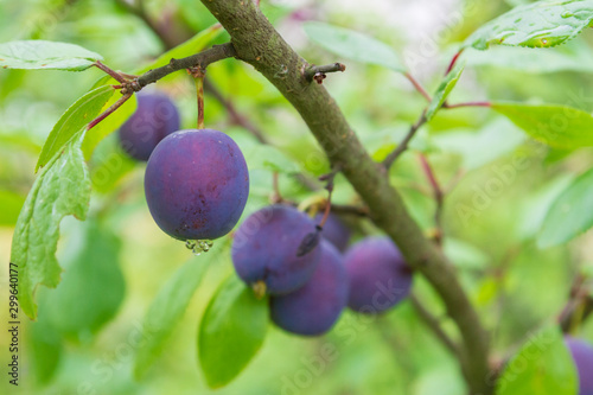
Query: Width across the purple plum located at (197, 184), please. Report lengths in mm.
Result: 34 millimetres.
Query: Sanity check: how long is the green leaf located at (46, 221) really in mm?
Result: 52 millimetres.
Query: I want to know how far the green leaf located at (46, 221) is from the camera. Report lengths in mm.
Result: 249 millimetres.
